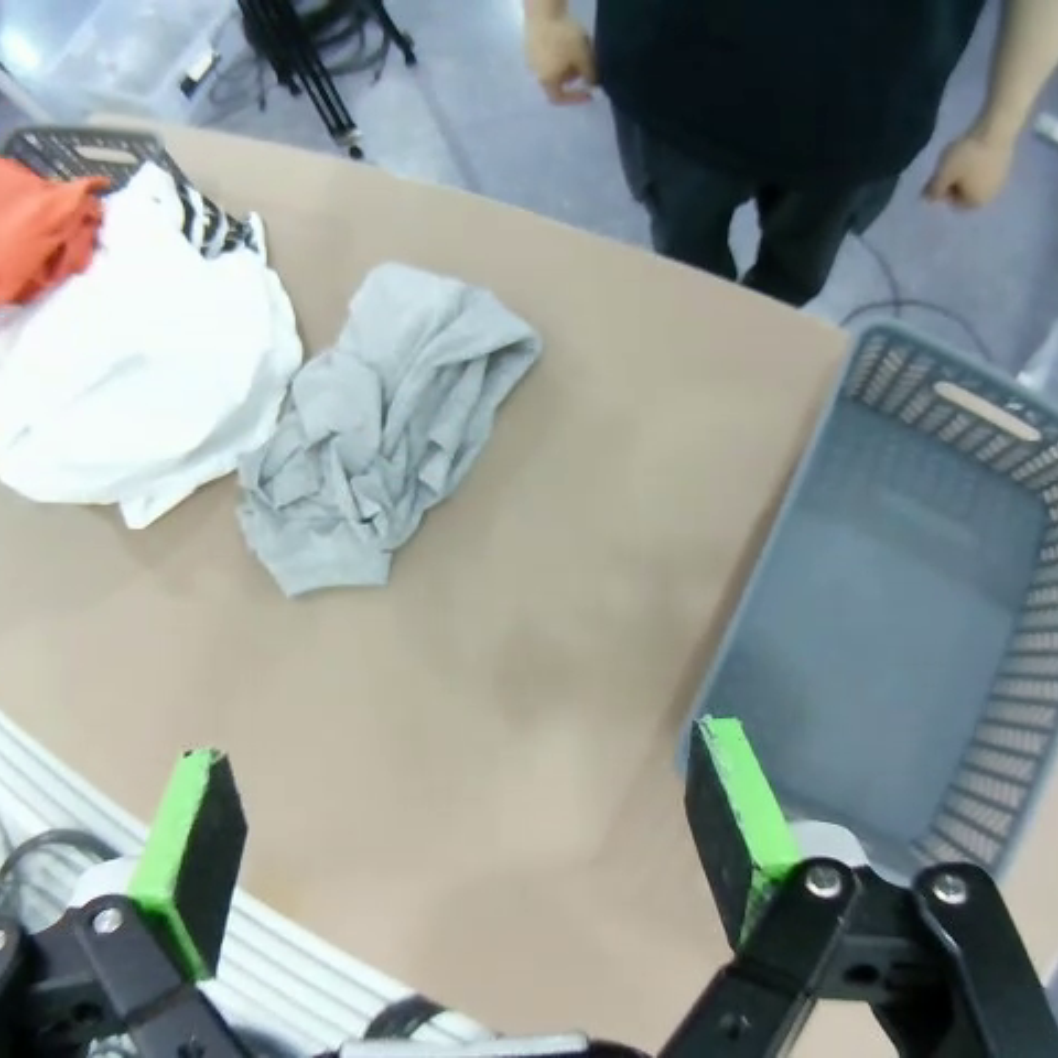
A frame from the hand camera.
Operator: What is the distance between the camera and the grey basket @ x=902, y=662, in cm?
Robot: 52.4 cm
Operator: Say the depth of the grey garment @ x=389, y=413. In cm, please.
Robot: 55.9 cm
Operator: The grey garment @ x=389, y=413 length, in cm?
Robot: 26.3 cm
